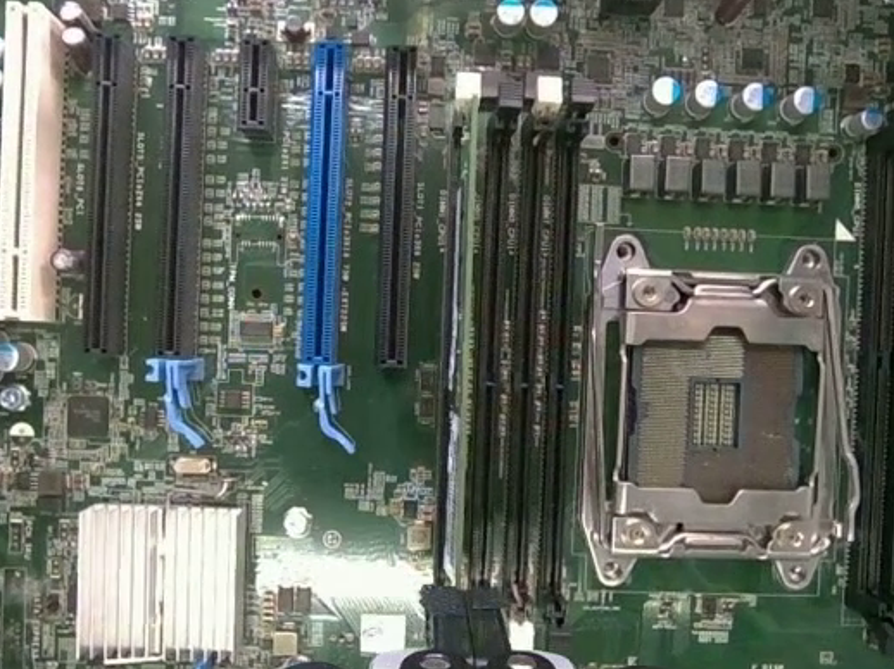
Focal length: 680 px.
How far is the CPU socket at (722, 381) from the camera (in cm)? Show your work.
True span ≈ 8.3 cm
Edges: (719, 558), (724, 273)
Span in the image = sqrt((724 - 719)^2 + (558 - 273)^2) = 285 px
Depth = focal length * true span / span in the image = 680 * 8.3 / 285 = 19.8 cm
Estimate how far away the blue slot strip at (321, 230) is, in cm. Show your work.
True span ≈ 10.9 cm
Edges: (318, 44), (326, 435)
Span in the image = sqrt((326 - 318)^2 + (435 - 44)^2) = 391 px
Depth = focal length * true span / span in the image = 680 * 10.9 / 391 = 19.0 cm
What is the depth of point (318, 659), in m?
0.199
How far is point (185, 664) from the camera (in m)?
0.197
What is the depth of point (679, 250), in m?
0.201
